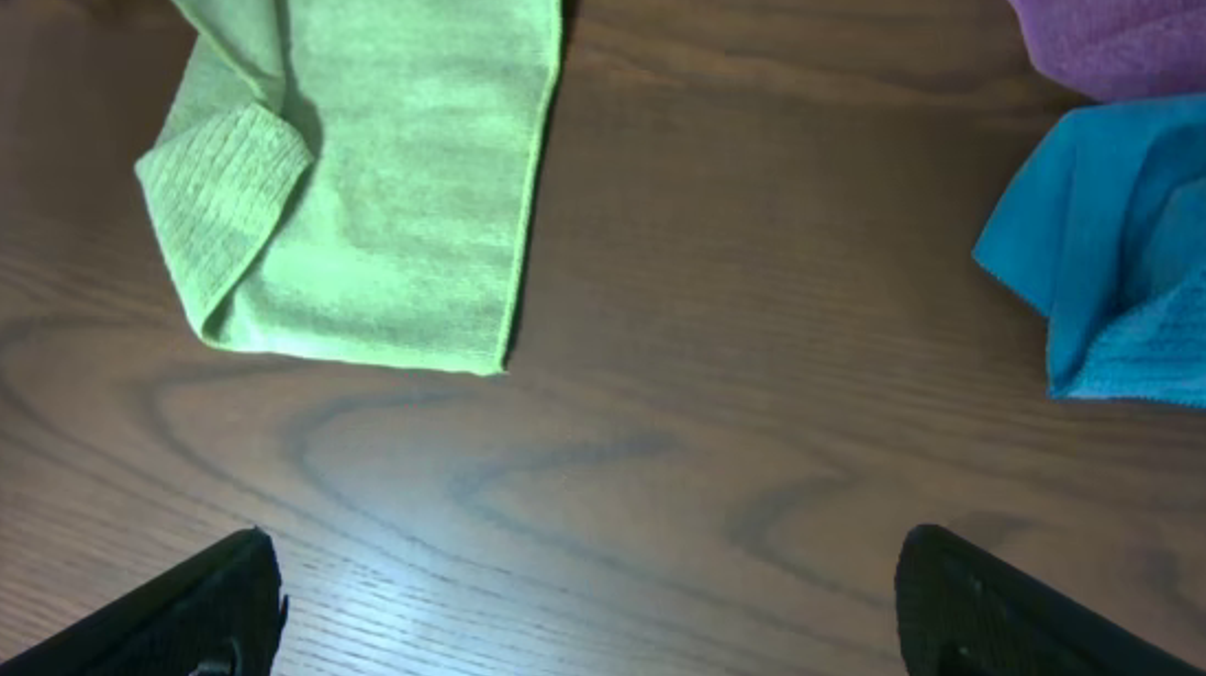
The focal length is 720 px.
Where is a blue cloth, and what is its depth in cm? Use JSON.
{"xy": [1134, 238], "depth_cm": 28.3}
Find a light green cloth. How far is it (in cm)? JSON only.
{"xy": [337, 170], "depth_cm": 39.5}
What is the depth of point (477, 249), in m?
0.373
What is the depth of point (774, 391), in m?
0.339
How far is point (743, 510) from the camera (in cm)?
33.3
